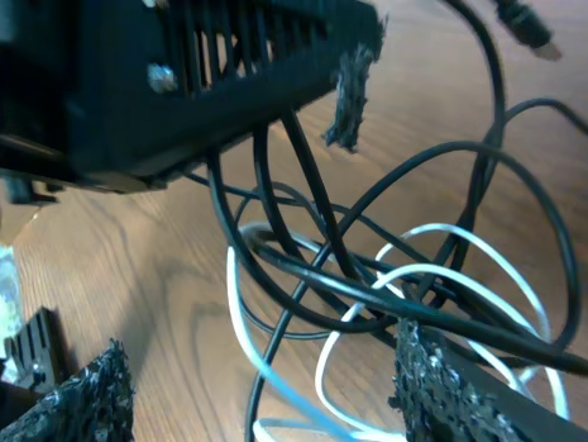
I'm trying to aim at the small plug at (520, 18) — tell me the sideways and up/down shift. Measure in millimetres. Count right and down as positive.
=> [92, -78]
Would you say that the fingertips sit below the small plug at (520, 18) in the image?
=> yes
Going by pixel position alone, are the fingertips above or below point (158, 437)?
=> above
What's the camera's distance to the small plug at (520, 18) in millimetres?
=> 138
